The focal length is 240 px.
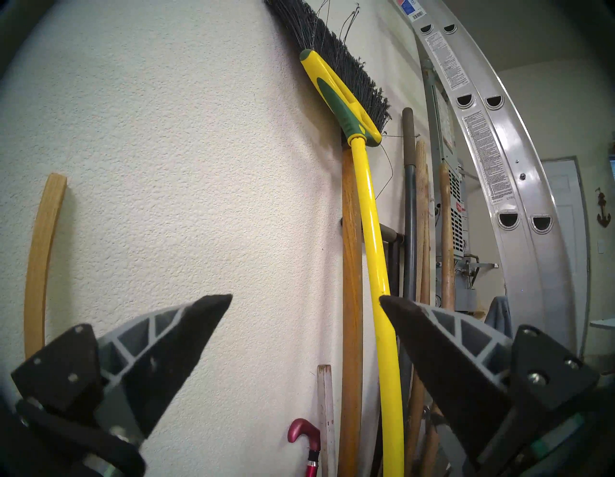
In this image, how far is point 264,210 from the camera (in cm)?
35.3

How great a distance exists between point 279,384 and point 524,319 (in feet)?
1.523

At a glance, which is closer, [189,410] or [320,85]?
[189,410]

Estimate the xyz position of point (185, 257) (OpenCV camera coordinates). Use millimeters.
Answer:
(-142, 24, 266)

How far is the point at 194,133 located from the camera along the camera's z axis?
27.5 centimetres

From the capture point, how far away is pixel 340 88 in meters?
0.371

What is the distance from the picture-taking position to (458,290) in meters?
1.612

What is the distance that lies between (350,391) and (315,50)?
1.848 feet

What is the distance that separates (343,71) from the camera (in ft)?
1.328

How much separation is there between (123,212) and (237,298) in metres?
0.173

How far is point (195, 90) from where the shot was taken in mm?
275

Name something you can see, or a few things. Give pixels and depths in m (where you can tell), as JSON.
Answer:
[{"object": "broom", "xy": [373, 233], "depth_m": 0.322}, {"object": "slat", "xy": [39, 253]}]

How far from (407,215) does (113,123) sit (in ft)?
1.971

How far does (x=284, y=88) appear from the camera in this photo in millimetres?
386

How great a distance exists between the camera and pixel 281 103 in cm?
38.0

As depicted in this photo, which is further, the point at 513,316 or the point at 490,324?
the point at 490,324

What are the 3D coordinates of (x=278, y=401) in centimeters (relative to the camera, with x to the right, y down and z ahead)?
(-4.4, 26.2, 34.4)

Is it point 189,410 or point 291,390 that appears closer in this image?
point 189,410
